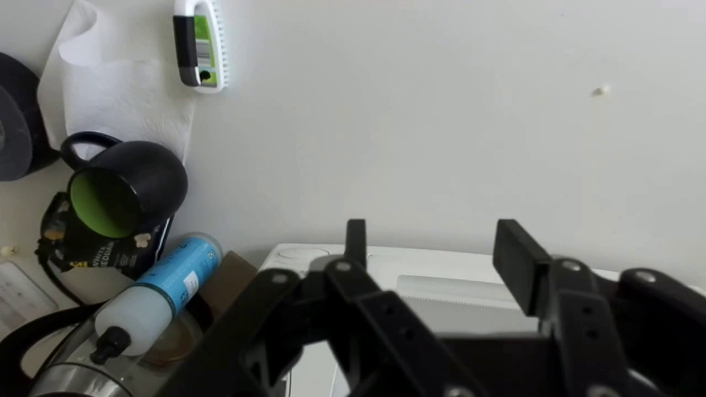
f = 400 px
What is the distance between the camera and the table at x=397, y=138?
46.8 centimetres.
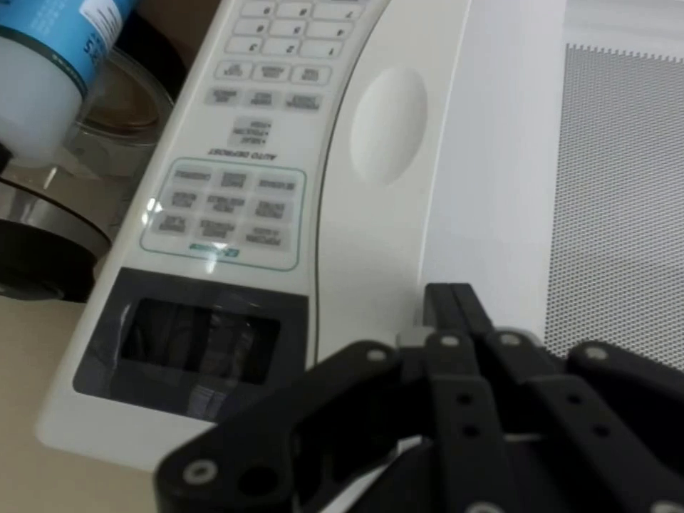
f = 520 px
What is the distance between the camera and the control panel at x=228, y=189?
22.3 centimetres.
